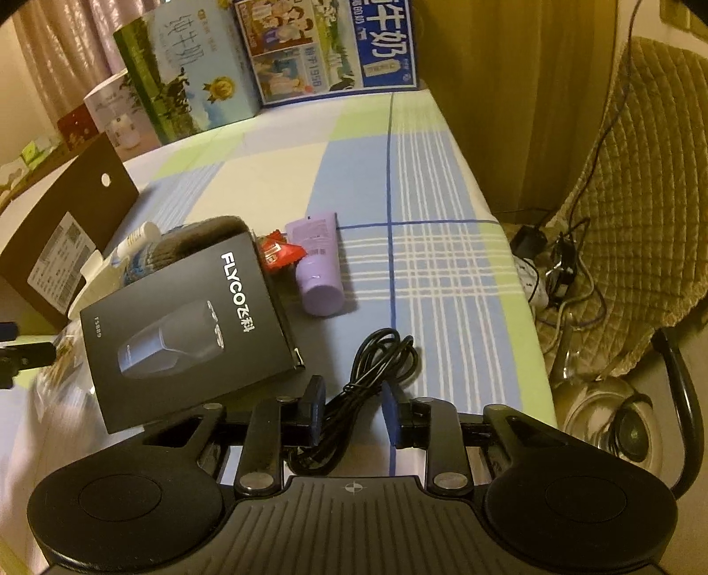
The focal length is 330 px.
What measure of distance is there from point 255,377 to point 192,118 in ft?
1.769

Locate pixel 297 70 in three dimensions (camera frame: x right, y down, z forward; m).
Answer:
(-0.092, -0.390, 0.440)

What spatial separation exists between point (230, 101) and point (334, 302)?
0.463m

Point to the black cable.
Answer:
[375,376]

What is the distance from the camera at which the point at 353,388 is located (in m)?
0.154

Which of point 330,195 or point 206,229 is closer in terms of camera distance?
point 206,229

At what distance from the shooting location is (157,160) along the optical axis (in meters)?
0.462

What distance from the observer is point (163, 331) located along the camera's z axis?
15.4 centimetres

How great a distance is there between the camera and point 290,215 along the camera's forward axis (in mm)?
289

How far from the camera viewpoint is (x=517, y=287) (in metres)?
0.208

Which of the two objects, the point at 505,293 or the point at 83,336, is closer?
the point at 83,336

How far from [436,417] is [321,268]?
14.1 centimetres

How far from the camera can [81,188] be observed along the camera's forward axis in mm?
273

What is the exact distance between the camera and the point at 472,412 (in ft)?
0.533

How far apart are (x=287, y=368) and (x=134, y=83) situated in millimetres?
596

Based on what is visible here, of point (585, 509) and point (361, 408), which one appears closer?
point (585, 509)

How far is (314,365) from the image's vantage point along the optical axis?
0.196m

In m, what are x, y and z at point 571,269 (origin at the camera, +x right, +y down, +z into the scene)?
(0.367, -0.063, 0.470)
